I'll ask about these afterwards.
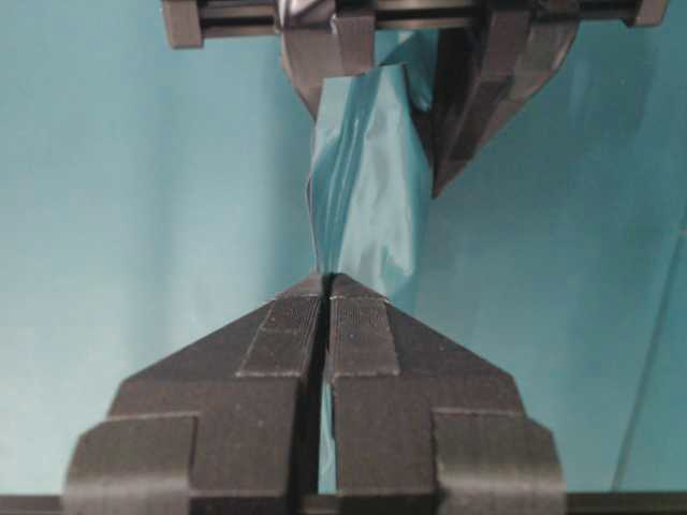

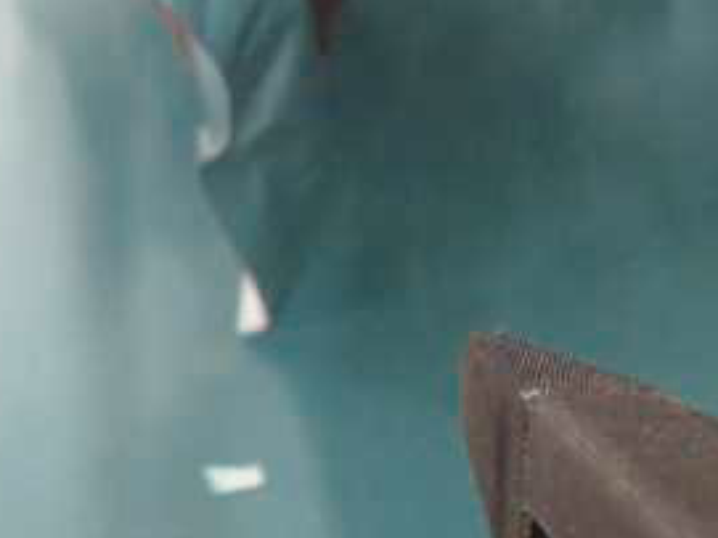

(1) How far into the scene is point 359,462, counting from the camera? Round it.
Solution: Around 40 cm.
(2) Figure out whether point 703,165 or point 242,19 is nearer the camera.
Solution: Point 242,19.
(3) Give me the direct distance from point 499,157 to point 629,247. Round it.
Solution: Around 4 cm.
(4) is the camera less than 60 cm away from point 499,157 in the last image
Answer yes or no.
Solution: Yes.
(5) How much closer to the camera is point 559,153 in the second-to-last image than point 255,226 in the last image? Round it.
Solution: 5 cm.
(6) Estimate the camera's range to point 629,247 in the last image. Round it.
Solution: Around 42 cm.
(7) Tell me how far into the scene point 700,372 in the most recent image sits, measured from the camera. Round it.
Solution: Around 41 cm.
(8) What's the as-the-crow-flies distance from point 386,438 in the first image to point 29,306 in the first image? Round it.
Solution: Around 31 cm.
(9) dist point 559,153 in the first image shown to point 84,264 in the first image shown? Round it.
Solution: Around 23 cm.
